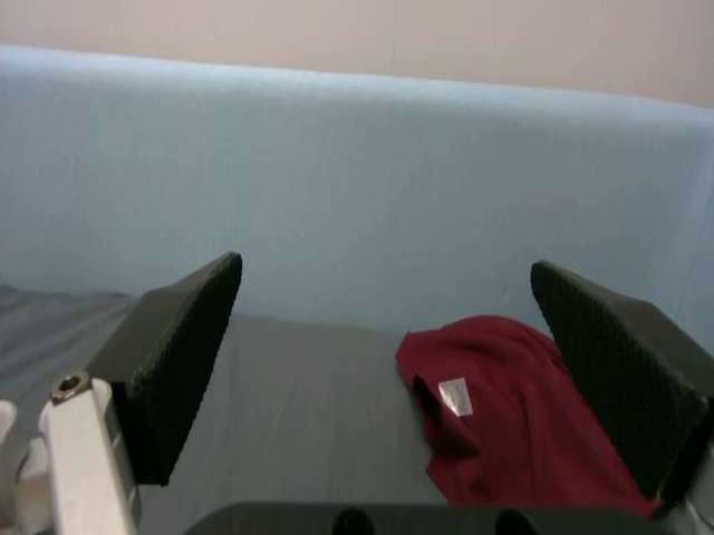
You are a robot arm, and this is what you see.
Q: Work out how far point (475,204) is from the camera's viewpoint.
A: 18.5 in
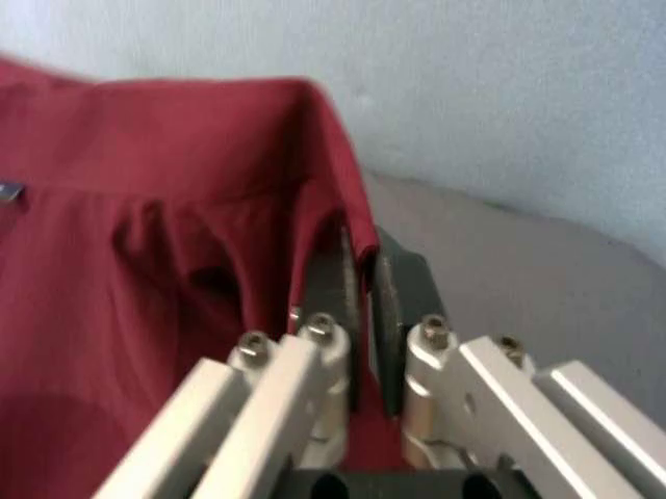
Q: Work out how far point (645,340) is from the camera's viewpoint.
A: 12.2 in
